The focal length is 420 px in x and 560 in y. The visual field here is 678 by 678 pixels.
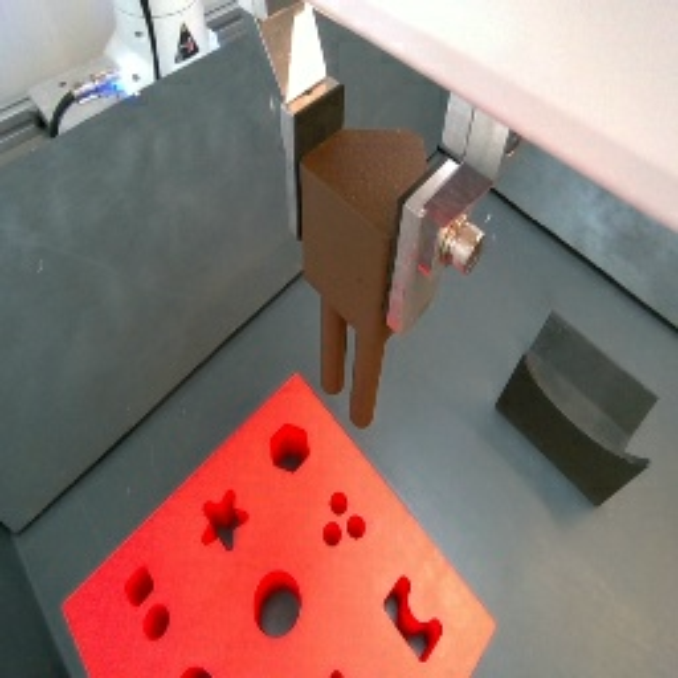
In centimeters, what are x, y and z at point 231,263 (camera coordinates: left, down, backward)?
(11.1, -6.6, -46.3)

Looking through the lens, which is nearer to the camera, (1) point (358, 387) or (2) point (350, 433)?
(1) point (358, 387)

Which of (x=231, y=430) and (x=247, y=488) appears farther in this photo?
(x=231, y=430)

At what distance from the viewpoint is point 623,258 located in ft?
1.717

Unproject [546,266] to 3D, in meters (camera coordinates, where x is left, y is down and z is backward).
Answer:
(-0.286, -0.075, -0.546)

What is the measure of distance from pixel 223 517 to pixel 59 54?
58.3 centimetres

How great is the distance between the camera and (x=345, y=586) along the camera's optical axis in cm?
31.7

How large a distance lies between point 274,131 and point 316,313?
166mm

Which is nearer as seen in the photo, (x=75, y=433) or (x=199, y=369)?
(x=75, y=433)

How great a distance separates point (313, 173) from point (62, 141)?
339mm

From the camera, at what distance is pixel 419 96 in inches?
23.63

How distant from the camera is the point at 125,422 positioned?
41.1 centimetres

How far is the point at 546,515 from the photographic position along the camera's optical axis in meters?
0.397

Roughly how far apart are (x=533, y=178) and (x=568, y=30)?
59.1 centimetres

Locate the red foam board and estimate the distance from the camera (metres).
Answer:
(266, 562), 0.321 metres

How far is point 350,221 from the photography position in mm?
130

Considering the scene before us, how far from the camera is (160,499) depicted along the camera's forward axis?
0.390 meters

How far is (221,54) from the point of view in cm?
43.6
